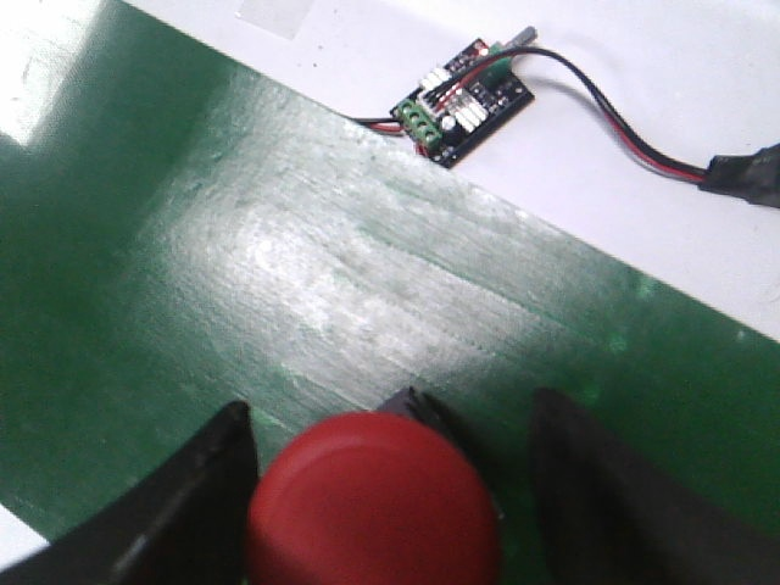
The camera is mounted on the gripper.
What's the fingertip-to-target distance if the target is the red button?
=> 1.5 inches
